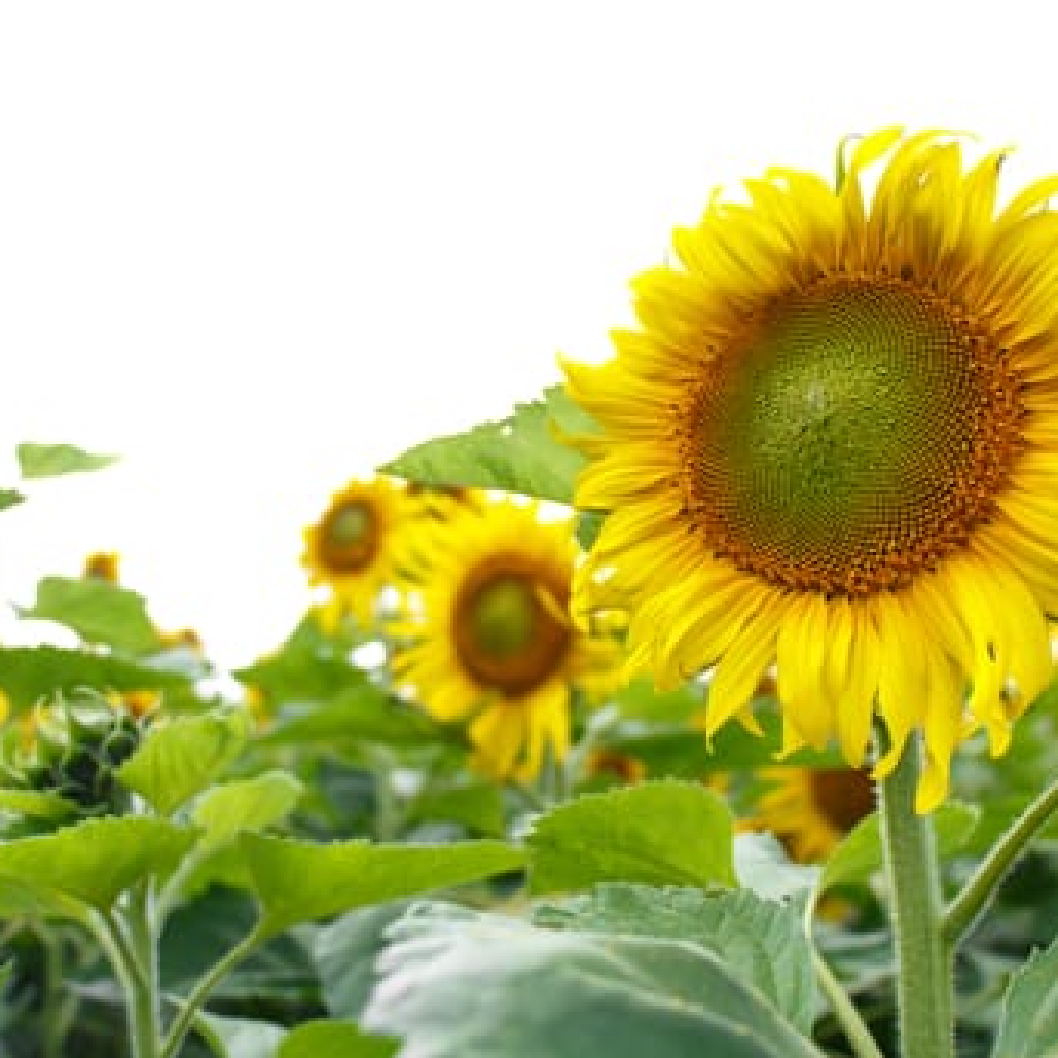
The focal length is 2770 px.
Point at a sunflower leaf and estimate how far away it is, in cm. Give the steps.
Position in the image: (359, 874)
Edges: (248, 880), (522, 859)
Span in pixels = sqrt((522 - 248)^2 + (880 - 859)^2) = 275 px
Physical span: about 13.0 cm
Depth = focal length * physical span / span in pixels = 2770 * 13.0 / 275 = 130.9 cm
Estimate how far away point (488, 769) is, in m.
2.058
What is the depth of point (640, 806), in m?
1.224
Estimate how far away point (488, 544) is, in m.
2.196
